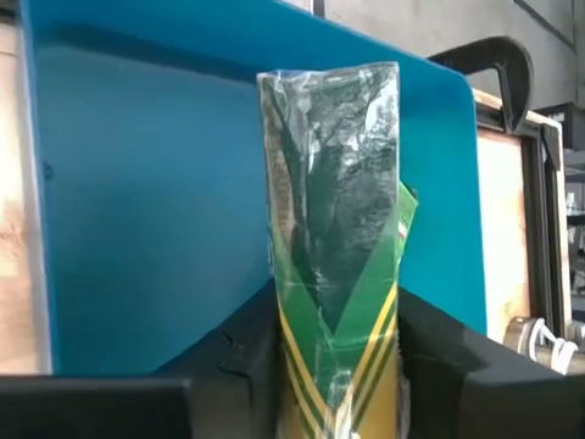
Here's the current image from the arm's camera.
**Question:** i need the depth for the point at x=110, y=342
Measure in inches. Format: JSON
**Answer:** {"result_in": 7}

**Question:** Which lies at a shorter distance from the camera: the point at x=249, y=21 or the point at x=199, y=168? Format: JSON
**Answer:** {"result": "point at x=249, y=21"}

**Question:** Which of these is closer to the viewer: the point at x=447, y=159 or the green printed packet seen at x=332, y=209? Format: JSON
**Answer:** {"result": "green printed packet seen at x=332, y=209"}

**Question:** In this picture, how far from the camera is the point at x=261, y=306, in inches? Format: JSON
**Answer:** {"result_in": 3}

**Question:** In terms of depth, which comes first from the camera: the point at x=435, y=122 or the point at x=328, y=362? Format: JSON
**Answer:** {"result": "point at x=328, y=362"}

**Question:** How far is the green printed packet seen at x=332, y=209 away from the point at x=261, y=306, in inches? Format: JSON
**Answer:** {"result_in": 1}

